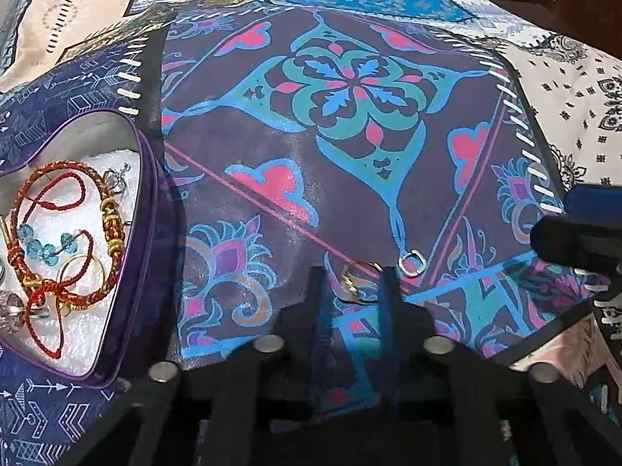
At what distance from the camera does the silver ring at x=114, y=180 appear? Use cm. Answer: Roughly 10.0 centimetres.
